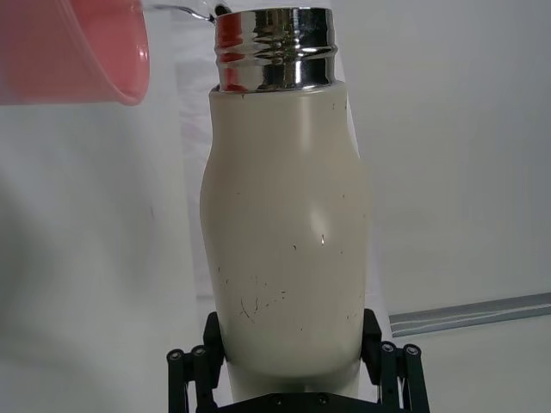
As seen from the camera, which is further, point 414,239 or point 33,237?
point 414,239

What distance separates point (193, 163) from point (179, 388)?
50.4cm

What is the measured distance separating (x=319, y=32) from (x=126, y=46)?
0.078 metres

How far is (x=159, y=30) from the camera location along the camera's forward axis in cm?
52.8

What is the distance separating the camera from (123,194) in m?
0.304

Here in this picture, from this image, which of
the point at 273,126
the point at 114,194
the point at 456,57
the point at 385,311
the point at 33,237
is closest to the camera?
the point at 273,126

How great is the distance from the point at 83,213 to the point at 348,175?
196 millimetres

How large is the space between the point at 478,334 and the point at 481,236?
22.7cm

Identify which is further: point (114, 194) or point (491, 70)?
point (491, 70)

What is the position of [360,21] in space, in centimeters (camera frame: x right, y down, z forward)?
(18.5, -43.1, 76.2)

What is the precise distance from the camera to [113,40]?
13.0cm

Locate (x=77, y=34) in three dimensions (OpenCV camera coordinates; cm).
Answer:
(-5.1, -4.5, 8.5)

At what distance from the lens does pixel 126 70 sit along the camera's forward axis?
0.127m

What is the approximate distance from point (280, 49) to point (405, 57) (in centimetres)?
78.4

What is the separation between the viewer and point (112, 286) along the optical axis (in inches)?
10.25

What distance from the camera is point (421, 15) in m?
0.762

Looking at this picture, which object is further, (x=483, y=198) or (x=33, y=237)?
(x=483, y=198)

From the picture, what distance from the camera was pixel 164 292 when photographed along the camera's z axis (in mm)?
382

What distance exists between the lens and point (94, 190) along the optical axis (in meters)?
0.253

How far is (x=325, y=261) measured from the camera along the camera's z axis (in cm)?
12.2

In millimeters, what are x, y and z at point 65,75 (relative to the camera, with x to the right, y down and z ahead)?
(-60, -39, 95)

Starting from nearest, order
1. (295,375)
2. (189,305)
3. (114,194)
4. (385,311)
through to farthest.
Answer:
(295,375) < (114,194) < (189,305) < (385,311)

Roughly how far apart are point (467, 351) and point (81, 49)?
910 mm
